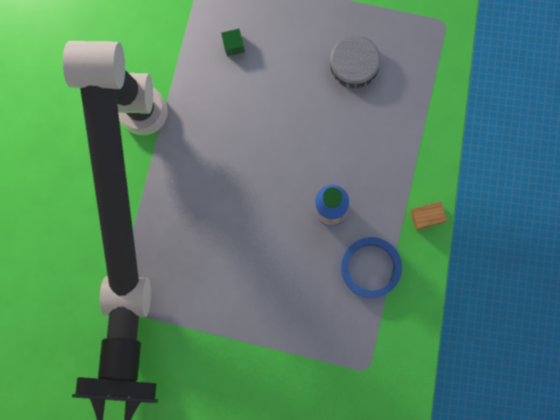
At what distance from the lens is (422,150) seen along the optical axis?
1.383 m

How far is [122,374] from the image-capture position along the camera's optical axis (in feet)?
4.120

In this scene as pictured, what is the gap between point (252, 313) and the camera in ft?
4.460

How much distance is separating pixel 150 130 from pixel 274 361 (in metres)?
0.444

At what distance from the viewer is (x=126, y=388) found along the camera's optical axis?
1.270 metres

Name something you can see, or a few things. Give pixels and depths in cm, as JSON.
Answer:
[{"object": "can", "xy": [354, 61], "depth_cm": 137.4}]

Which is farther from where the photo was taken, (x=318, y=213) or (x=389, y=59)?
(x=389, y=59)

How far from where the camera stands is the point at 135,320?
129.5cm

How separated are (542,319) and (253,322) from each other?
3.119 feet

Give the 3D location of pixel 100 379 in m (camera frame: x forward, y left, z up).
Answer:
(1.251, 0.277, -0.261)

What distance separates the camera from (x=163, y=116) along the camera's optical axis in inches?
54.55

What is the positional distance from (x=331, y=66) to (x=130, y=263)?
47.3 centimetres

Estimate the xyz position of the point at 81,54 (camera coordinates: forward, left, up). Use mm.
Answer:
(1080, 264, 207)

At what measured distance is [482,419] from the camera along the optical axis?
1978 mm

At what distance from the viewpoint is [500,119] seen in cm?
207.7

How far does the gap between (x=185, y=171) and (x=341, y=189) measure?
0.293m

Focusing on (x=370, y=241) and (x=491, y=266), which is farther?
(x=491, y=266)

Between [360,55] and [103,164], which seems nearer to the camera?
[103,164]
